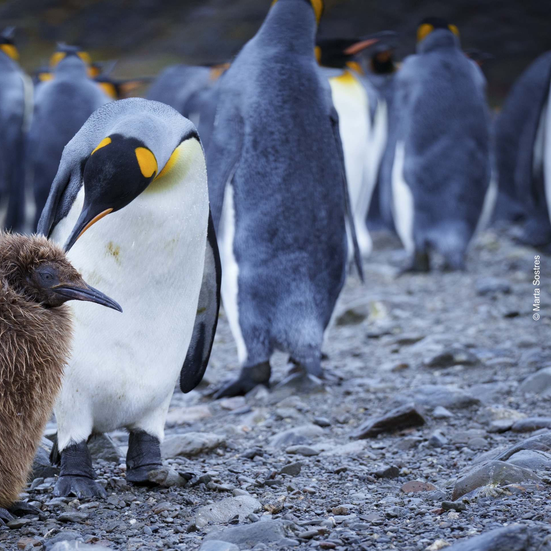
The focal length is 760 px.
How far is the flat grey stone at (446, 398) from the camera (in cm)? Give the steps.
Edge pixels: (403, 396), (473, 396)
Physical size ≈ 26.6 cm
Apparent size = 473 - 403 = 70 px
Depth = focal length × physical size / apparent size = 760 × 26.6 / 70 = 288.8 cm
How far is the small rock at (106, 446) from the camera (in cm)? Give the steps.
Edge pixels: (88, 450), (119, 450)
Physical size ≈ 10.5 cm
Apparent size = 119 - 88 = 31 px
Depth = focal length × physical size / apparent size = 760 × 10.5 / 31 = 257.4 cm
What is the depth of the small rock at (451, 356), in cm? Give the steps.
Edge pixels: (424, 363), (478, 358)
Physical size ≈ 25.2 cm
Apparent size = √((478 - 424)² + (363 - 358)²) = 54 px
Depth = focal length × physical size / apparent size = 760 × 25.2 / 54 = 354.7 cm
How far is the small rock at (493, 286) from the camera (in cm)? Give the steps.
Edge pixels: (475, 287), (509, 284)
Physical size ≈ 23.2 cm
Apparent size = √((509 - 475)² + (287 - 284)²) = 34 px
Depth = focal length × physical size / apparent size = 760 × 23.2 / 34 = 518.6 cm
